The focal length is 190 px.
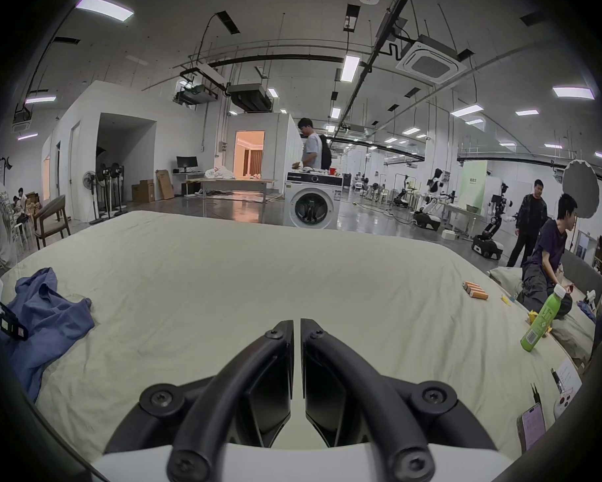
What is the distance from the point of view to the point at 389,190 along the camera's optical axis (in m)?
7.06

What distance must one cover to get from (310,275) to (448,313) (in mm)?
379

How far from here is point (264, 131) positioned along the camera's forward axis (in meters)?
6.02

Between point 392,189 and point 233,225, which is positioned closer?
point 233,225

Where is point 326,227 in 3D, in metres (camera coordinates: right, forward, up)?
(0.280, 2.020, 0.145)

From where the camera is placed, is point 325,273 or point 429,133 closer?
point 325,273

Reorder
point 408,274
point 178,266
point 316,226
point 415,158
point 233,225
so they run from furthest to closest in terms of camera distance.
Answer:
point 415,158 > point 316,226 > point 233,225 > point 408,274 > point 178,266

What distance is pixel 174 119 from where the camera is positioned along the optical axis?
4176 millimetres

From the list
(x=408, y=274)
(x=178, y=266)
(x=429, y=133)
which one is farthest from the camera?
(x=429, y=133)

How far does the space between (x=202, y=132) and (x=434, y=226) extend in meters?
7.80

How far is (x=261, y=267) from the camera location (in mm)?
509

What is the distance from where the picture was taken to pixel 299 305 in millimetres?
374

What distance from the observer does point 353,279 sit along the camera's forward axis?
1.603 ft

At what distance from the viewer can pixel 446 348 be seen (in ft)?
0.81

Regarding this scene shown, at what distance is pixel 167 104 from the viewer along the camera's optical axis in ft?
11.99

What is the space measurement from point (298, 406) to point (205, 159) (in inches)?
282.52

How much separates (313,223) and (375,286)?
1.66m

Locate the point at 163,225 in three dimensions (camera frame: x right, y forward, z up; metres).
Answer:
(-0.656, 0.743, 0.071)

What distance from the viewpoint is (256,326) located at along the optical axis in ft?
1.00

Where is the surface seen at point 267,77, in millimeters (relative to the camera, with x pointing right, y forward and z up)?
(-1370, 5652, 6661)

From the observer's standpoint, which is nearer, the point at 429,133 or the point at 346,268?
the point at 346,268

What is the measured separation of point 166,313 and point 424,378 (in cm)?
46.4

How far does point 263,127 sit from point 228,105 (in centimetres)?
169.5
